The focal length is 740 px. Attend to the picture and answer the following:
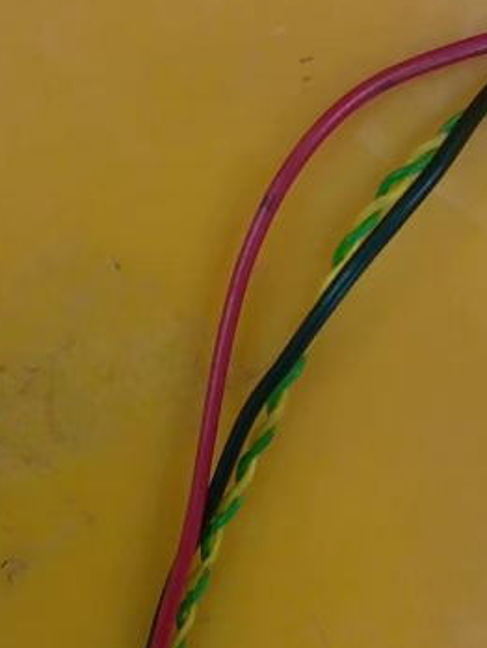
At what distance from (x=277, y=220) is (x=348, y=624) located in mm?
51

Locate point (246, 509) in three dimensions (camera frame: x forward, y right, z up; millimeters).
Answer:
(89, 0, -23)

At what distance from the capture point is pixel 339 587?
9.1 cm

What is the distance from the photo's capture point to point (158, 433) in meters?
0.087

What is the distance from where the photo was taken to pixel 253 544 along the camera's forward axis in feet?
0.294

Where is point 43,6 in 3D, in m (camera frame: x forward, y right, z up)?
(0.079, -0.021, 0.033)

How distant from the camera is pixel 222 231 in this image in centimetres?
8.4

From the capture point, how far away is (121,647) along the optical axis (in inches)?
3.54

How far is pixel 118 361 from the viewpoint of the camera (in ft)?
0.279

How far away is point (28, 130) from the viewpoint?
8.1cm

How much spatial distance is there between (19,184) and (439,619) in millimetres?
74

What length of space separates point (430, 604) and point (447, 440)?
0.022 meters

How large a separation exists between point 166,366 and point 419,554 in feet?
0.129

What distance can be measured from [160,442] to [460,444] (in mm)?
36

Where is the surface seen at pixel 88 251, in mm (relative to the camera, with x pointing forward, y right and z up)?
(83, -18, 8)

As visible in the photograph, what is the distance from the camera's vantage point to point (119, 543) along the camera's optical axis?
3.46 inches

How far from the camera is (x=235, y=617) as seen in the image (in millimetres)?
91
